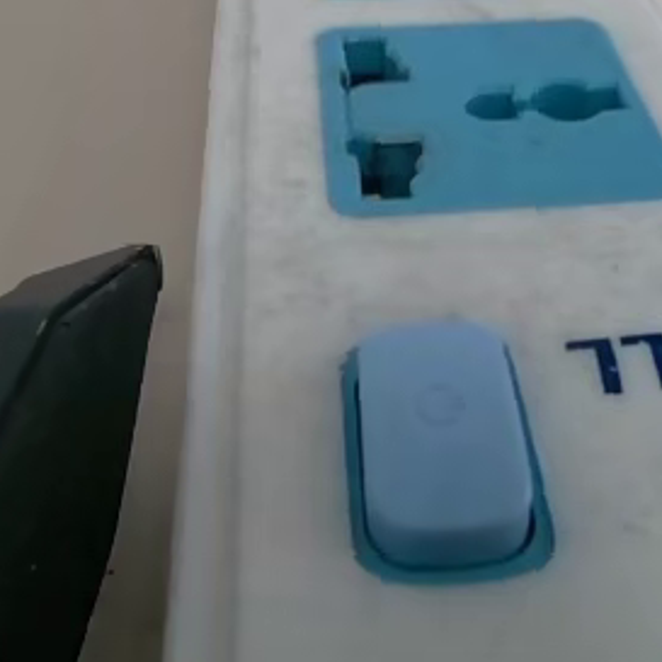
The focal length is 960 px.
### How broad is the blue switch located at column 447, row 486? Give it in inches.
0.5 inches.

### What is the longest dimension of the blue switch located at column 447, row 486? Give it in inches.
0.7 inches.

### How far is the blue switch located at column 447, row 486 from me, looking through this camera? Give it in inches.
2.4 inches.

